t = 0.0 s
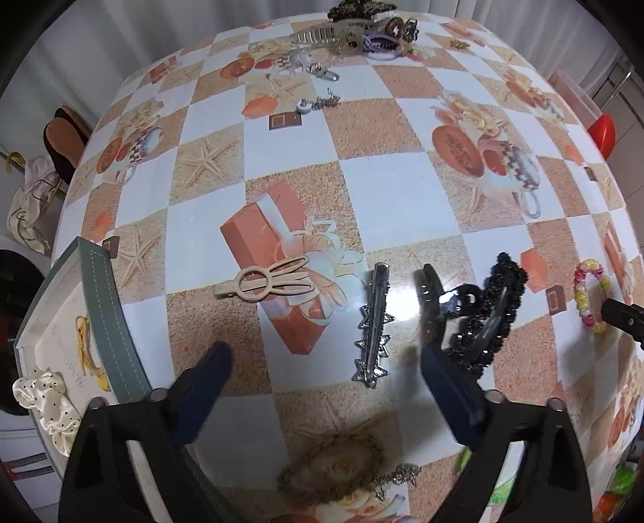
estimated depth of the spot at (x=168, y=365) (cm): 12.7
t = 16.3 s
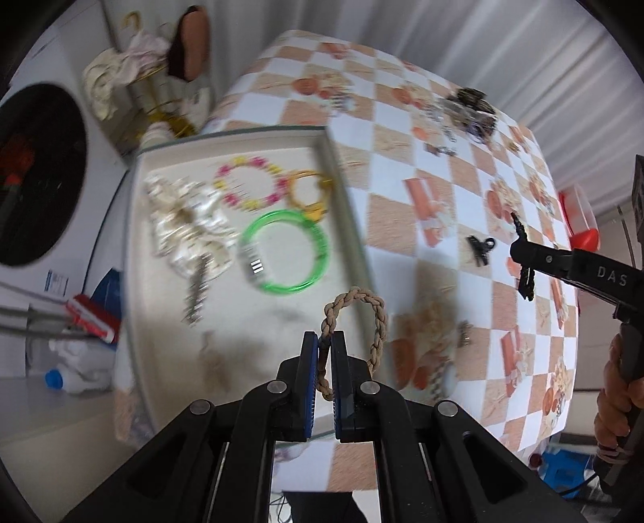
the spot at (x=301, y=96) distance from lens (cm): 29.1
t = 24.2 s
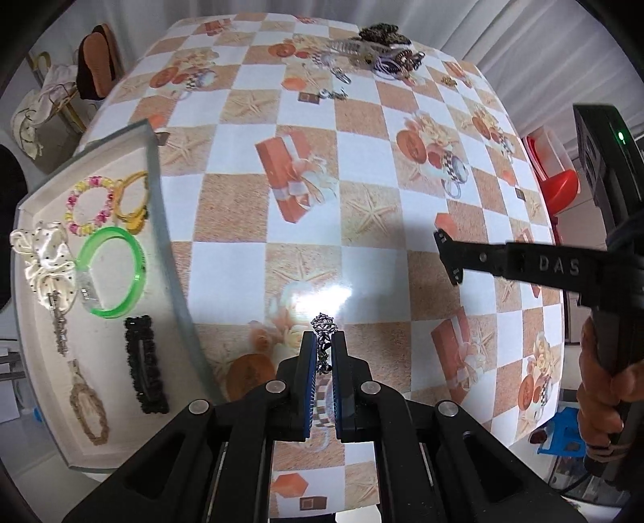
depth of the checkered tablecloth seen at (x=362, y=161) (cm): 23.7
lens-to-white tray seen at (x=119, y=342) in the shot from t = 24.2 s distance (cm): 14.9
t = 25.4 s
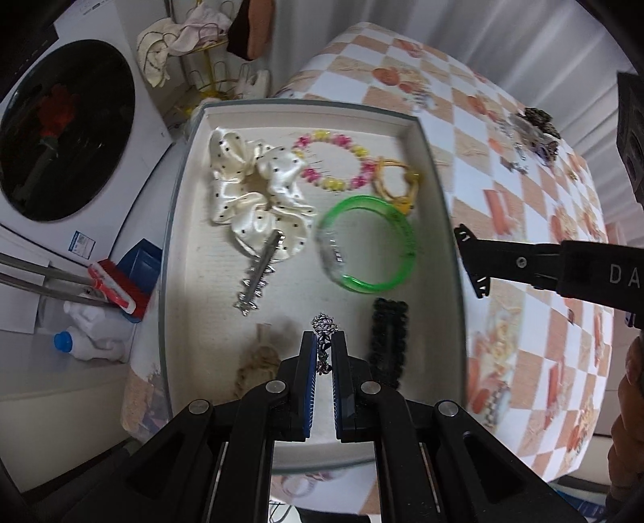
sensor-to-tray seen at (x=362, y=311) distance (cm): 18.4
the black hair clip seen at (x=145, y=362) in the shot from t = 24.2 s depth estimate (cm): 14.9
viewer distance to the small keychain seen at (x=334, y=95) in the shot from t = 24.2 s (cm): 24.9
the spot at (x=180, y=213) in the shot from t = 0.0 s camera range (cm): 15.1
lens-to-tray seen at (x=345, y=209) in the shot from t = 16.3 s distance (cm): 22.7
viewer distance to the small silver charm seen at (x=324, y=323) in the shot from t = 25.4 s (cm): 13.4
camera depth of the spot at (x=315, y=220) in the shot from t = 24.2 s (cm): 21.3
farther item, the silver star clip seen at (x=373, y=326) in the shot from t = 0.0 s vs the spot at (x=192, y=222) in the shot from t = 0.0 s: spot at (x=192, y=222) in the shot from t = 0.0 s
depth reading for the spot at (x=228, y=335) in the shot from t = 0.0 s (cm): 13.1
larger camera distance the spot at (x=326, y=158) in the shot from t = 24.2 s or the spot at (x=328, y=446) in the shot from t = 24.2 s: spot at (x=326, y=158) in the shot from t = 24.2 s
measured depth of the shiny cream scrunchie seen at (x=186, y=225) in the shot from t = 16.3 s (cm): 19.2
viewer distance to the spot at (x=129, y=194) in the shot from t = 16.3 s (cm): 17.6
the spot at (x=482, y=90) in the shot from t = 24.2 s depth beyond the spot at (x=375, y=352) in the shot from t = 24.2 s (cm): 14.9
